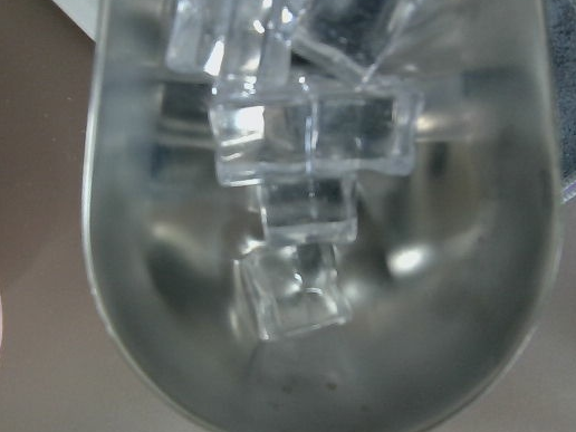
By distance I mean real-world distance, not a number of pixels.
1. Report the point-to-point distance between the spot at pixel (521, 233) and the spot at pixel (419, 291). Answer in a sentence.
Between the spot at pixel (521, 233) and the spot at pixel (419, 291), the distance is 2.4 in.
2. The spot at pixel (12, 67) and the spot at pixel (403, 306): which one is nearer to the camera? Answer in a sentence.
Of the spot at pixel (12, 67) and the spot at pixel (403, 306), the lower depth value goes to the spot at pixel (403, 306).
3. How far off is the spot at pixel (166, 169) from whoever took this picture? Answer in a sentence.
The range from the camera to the spot at pixel (166, 169) is 7.7 in.
